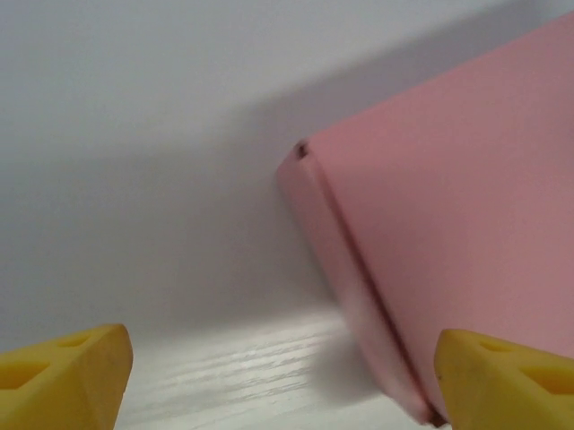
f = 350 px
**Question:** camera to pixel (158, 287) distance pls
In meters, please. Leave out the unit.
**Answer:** 0.136

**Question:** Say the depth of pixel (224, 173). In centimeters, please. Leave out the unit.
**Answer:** 14.1

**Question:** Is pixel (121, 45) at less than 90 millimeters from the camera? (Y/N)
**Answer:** N.

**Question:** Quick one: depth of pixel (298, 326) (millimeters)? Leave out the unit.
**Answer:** 146

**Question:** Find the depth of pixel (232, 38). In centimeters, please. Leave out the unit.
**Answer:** 14.2

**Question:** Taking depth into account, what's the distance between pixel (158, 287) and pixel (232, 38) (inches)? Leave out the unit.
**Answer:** 4.1

